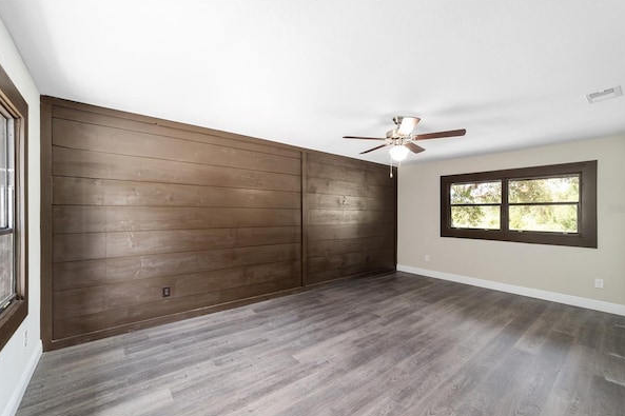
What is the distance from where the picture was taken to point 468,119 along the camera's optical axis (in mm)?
3001

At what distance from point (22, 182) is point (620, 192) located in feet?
20.6

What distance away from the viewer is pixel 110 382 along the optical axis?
199cm

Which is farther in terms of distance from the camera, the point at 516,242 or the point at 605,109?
the point at 516,242

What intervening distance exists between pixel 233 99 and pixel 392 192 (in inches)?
171

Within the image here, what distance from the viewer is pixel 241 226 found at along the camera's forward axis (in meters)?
3.63

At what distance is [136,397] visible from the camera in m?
1.84

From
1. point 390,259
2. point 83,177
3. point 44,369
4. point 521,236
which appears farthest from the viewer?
point 390,259

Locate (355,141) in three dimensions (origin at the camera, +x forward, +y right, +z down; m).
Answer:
(3.98, 0.64, -0.98)

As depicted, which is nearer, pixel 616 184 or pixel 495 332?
pixel 495 332

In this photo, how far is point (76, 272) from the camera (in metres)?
2.53

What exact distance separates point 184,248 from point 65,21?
88.6 inches

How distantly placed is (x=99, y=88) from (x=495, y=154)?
547 cm

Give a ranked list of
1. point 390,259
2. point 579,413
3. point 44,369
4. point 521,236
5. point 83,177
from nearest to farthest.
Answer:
point 579,413, point 44,369, point 83,177, point 521,236, point 390,259

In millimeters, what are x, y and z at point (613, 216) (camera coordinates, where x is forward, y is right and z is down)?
(3589, 3968, 112)

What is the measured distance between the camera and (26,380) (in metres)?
1.92

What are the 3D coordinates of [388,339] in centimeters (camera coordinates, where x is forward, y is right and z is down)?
(275, 77, 135)

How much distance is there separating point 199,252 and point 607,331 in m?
4.73

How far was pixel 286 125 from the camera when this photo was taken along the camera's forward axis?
3.28m

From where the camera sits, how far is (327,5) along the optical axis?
1389mm

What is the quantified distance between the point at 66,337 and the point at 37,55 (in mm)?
2397

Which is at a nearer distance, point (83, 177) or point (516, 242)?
point (83, 177)

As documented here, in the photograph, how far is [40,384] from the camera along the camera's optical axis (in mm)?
1939
